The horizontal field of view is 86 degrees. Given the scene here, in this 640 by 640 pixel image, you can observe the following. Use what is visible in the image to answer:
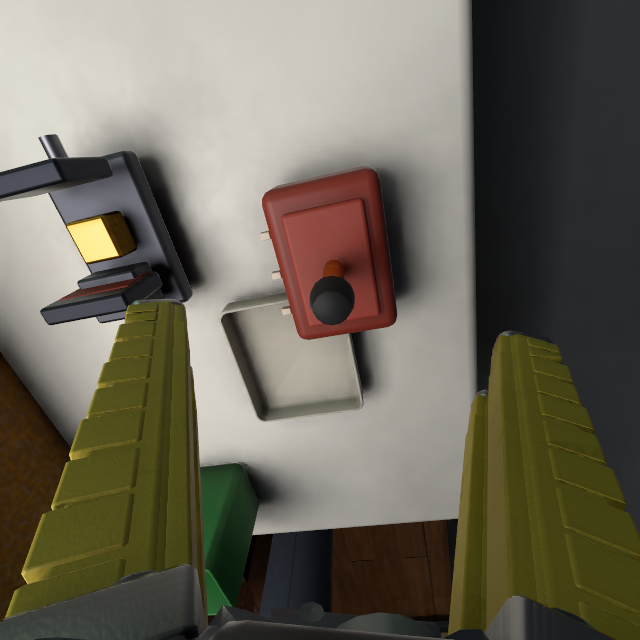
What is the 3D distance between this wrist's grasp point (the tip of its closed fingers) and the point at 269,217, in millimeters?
149

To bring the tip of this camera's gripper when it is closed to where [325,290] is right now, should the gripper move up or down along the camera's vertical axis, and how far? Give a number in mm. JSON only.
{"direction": "up", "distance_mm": 33}

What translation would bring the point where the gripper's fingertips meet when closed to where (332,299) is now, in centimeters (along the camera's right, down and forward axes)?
(0.0, -2.8, 4.7)

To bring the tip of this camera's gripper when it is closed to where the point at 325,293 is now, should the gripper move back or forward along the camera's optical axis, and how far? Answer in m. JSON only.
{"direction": "forward", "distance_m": 0.047}

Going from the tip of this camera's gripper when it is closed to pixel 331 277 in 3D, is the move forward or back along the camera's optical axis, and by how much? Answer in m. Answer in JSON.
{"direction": "forward", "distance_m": 0.059}

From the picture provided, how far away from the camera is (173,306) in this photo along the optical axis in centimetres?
12.9

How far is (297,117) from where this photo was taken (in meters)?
0.270

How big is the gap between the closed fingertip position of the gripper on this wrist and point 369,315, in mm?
138

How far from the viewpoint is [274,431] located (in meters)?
0.424

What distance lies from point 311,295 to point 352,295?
0.080ft

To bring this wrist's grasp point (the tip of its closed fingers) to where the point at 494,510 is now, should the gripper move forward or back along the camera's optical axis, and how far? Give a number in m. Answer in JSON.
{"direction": "back", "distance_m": 0.072}

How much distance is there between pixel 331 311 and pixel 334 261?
7.2cm

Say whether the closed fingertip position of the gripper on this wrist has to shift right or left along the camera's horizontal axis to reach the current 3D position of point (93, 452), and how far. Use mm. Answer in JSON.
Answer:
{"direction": "left", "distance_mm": 53}

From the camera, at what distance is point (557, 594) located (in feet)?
0.175

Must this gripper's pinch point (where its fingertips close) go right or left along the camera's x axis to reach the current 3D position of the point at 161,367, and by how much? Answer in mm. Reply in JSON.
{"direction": "left", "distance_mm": 51}

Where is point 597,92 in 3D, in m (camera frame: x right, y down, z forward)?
(0.266, -0.218, 0.325)

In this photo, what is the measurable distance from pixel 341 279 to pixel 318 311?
0.082ft

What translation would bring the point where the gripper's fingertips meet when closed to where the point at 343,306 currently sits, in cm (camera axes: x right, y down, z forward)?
(0.6, -2.4, 4.9)

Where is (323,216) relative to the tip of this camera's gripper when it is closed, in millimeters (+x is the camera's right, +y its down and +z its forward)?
(-5, -91, 98)

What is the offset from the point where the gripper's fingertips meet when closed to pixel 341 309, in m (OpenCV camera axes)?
(0.005, -0.023, 0.049)
